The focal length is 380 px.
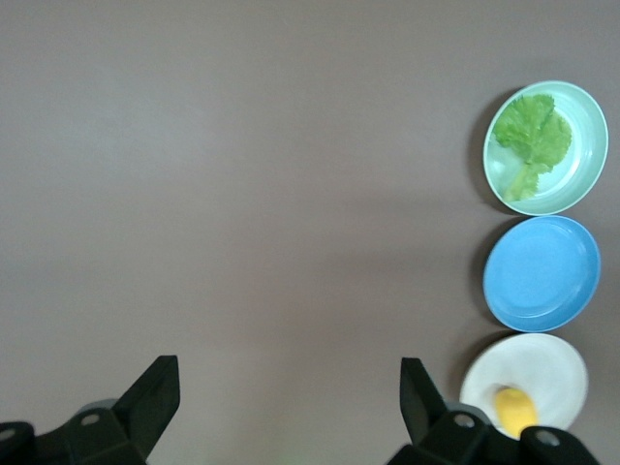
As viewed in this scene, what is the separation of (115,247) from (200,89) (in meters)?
0.264

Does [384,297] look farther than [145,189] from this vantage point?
Yes

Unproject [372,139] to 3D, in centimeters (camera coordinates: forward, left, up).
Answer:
(56.2, -8.9, 14.5)

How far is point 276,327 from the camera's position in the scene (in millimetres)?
607

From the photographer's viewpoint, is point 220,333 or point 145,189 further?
point 220,333

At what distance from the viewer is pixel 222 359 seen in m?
0.610

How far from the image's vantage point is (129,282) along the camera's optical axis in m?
0.572

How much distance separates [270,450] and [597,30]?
33.53 inches

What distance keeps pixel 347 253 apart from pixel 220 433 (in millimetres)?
379

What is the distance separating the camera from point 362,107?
551 millimetres

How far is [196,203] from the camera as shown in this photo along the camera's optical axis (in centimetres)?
55.7

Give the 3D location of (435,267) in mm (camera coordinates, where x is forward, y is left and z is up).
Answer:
(611, -199, -51)

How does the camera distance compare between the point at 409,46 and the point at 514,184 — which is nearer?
the point at 409,46

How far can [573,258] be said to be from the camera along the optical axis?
0.619 m

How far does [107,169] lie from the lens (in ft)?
1.761

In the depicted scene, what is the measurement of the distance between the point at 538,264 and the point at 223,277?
1.683 feet

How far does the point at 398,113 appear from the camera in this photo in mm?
558
